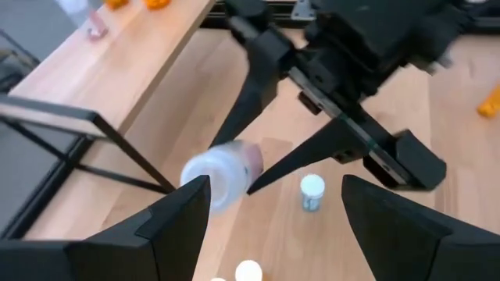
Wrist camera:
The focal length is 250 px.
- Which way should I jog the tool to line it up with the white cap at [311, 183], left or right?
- right
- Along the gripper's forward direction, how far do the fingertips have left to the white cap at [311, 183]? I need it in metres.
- approx. 0.152 m
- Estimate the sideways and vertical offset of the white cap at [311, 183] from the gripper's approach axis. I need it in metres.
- right: 0.055 m and down: 0.082 m
